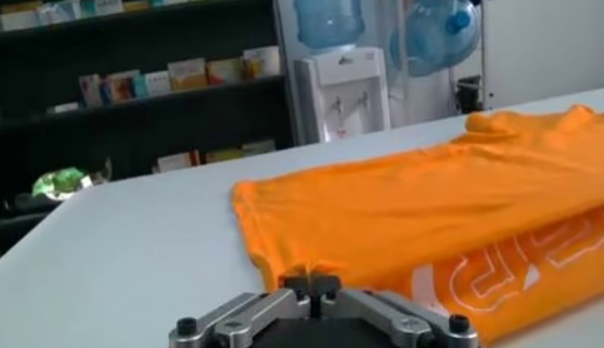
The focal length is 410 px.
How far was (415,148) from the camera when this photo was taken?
1.806ft

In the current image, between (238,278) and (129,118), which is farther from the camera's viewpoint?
(129,118)

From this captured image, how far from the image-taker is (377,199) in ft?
1.36

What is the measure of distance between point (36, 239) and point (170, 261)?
0.697 feet

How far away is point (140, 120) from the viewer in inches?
70.27

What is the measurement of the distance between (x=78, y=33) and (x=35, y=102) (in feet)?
1.16

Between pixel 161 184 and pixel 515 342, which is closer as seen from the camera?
pixel 515 342

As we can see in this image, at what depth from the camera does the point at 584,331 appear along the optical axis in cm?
21.4

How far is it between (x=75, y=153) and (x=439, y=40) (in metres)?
1.57

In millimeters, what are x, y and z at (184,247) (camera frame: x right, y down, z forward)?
(-110, 68, 380)

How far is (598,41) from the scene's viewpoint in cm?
206.6

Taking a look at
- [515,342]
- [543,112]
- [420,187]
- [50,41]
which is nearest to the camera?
[515,342]

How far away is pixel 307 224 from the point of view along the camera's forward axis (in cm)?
38.4

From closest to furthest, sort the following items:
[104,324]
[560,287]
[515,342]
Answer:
[515,342] < [560,287] < [104,324]

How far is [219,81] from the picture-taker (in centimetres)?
171.6

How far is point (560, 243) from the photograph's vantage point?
287 millimetres

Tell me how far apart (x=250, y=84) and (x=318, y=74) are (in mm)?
267

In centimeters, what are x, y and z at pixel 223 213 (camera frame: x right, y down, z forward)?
(-8.6, 4.3, 44.4)

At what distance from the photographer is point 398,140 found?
60.8 centimetres

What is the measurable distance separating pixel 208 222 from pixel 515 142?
38.0 cm

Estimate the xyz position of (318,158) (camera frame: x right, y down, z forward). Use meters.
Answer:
(0.022, -0.021, 0.583)

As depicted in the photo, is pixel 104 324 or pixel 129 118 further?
pixel 129 118

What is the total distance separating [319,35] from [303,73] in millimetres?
158
